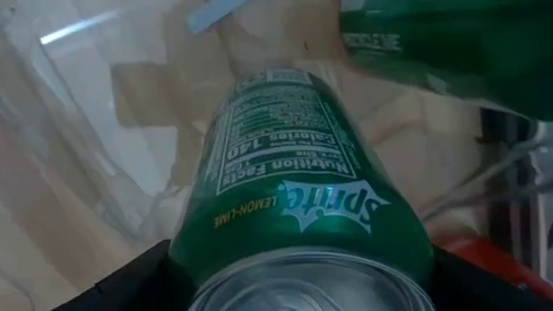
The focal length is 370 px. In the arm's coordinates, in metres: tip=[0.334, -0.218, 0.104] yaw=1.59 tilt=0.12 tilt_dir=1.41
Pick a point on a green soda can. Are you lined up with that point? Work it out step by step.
Green soda can: at (303, 213)
Where the gripper would land: (285, 254)
Offset right in the image ~ -0.004 m
Offset up in the image ~ 0.028 m
Image right, in the arm's axes = (cos(yaw), sin(yaw)) = (cos(1.59), sin(1.59)) = (-0.019, 1.000)
Image up, in the arm's axes = (-sin(yaw), cos(yaw)) = (-1.000, -0.019)
Move = offset right * image right + offset up * image up = -0.004 * (-0.019, 1.000) + 0.028 * (-1.000, -0.019) = (-0.028, -0.005) m
Goal = tip + move = (0.334, -0.218) + (-0.028, -0.005) = (0.306, -0.223) m
Distance to move = sqrt((-0.028)**2 + (-0.005)**2) = 0.028 m
Lined up (within 0.02 m)? 0.028 >= 0.02, so no
